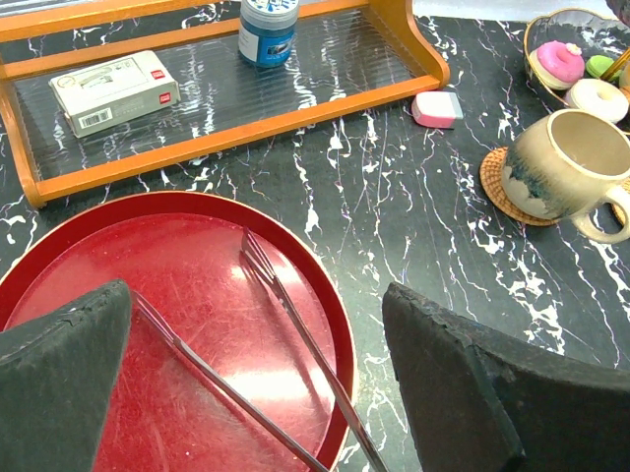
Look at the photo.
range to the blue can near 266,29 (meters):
0.46
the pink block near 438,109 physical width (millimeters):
58
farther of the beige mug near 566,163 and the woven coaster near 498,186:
woven coaster
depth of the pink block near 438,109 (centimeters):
50
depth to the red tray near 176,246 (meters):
0.40
